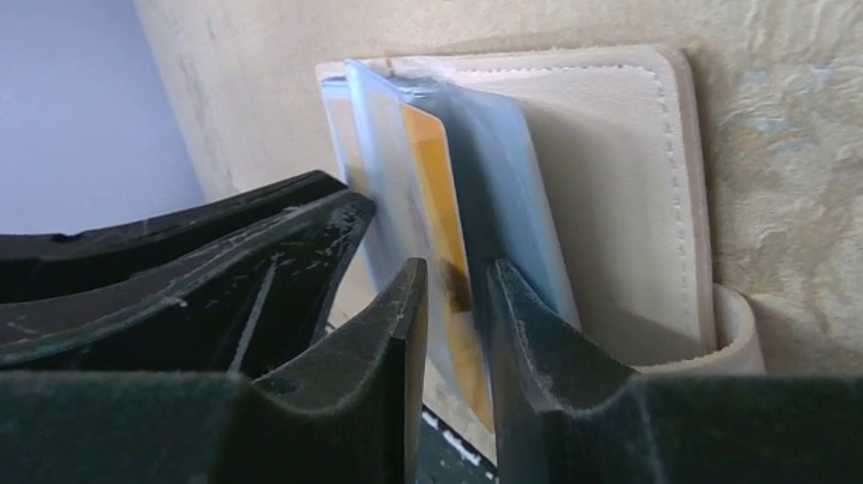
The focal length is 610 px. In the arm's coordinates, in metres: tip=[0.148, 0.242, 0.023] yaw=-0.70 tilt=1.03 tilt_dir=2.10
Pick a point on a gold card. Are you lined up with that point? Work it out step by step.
Gold card: pixel (431, 169)
Where the gripper would land if lowered straight down: (456, 269)
Gap right in the picture ≈ -0.009 m
Gap up in the picture ≈ 0.025 m
Picture right, in the arm's axes = (cos(yaw), sin(yaw)) = (cos(-0.70), sin(-0.70)) = (0.765, -0.644)
Picture up, in the arm's axes = (-sin(yaw), cos(yaw)) = (0.644, 0.765)
Move = gap right × picture right + gap up × picture up = -0.009 × (0.765, -0.644) + 0.025 × (0.644, 0.765) = (0.009, 0.025) m
Target = tip + move = (0.148, 0.242) + (0.009, 0.025) = (0.157, 0.267) m
Distance to move = √(0.009² + 0.025²) = 0.027 m
Lined up (within 0.02 m)? 0.027 ≥ 0.02, so no
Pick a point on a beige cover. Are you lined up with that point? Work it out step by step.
Beige cover: pixel (615, 169)
Where the gripper would land if lowered straight down: (456, 269)
Gap right in the picture ≈ 0.033 m
Gap up in the picture ≈ 0.041 m
Picture right, in the arm's axes = (cos(yaw), sin(yaw)) = (cos(-0.70), sin(-0.70)) = (0.765, -0.644)
Picture up, in the arm's axes = (-sin(yaw), cos(yaw)) = (0.644, 0.765)
Move = gap right × picture right + gap up × picture up = 0.033 × (0.765, -0.644) + 0.041 × (0.644, 0.765) = (0.052, 0.010) m
Target = tip + move = (0.148, 0.242) + (0.052, 0.010) = (0.200, 0.252) m
Distance to move = √(0.052² + 0.010²) = 0.053 m
Lined up (within 0.02 m)? 0.053 ≥ 0.02, so no
